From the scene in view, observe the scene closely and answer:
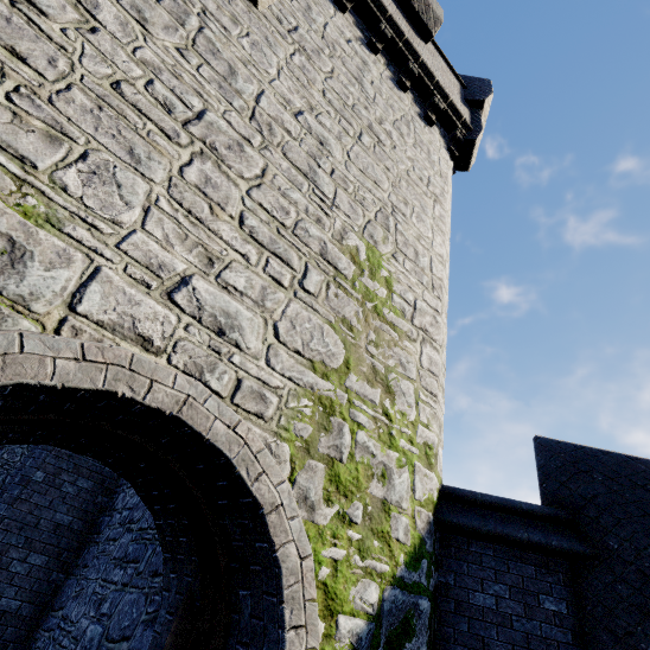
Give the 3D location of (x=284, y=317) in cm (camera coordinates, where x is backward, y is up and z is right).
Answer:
(-367, 7, -39)

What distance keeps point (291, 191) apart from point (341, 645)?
434 centimetres

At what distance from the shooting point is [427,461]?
4337mm

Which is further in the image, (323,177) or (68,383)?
(323,177)

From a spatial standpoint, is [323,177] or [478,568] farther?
[323,177]

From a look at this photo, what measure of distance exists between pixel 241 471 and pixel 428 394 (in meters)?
2.92

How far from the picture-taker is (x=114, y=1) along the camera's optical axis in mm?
3700

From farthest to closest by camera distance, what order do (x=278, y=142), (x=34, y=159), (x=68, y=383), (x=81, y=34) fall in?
(x=278, y=142) > (x=81, y=34) > (x=34, y=159) > (x=68, y=383)

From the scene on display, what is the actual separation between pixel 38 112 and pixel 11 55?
1.57 feet

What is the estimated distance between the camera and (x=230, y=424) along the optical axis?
2754 millimetres

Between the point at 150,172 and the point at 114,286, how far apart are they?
1168 millimetres

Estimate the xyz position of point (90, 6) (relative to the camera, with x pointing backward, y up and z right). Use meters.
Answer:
(-3.48, 2.90, -2.13)

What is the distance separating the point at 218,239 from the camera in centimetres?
348

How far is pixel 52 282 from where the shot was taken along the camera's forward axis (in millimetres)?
2434

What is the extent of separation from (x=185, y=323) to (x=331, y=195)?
295cm

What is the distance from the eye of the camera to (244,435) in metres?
2.79

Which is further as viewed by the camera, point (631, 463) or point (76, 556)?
point (76, 556)

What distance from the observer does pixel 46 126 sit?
2.79 metres

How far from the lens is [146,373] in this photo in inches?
98.0

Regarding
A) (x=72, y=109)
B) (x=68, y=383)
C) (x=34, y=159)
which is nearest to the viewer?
(x=68, y=383)

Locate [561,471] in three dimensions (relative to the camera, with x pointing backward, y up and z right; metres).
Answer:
(-4.61, -1.79, 2.89)

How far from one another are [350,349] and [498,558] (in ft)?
9.10

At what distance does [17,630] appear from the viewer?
6995 mm
